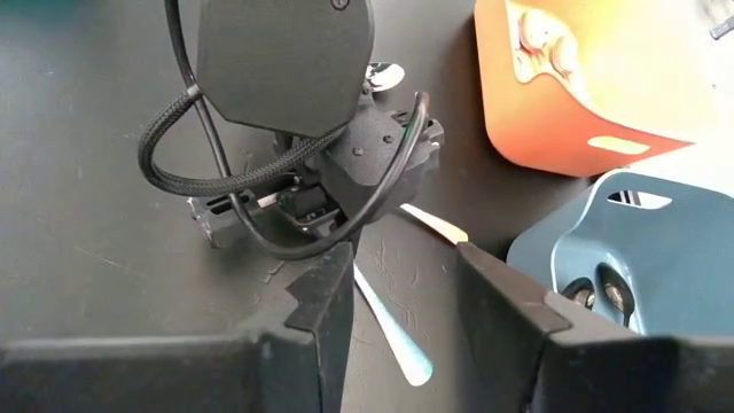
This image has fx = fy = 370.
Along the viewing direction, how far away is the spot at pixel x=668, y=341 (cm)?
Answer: The spot at pixel x=668, y=341 sits about 4.1 cm away.
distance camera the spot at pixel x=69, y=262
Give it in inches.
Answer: It's roughly 9.7 in from the lens.
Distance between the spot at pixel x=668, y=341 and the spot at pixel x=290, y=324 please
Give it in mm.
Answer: That's roughly 51 mm.
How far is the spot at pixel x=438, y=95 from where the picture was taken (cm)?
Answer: 40.1 cm or so.
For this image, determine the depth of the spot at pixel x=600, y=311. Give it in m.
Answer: Depth: 0.358 m.
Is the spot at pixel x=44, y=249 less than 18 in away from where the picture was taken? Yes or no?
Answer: yes
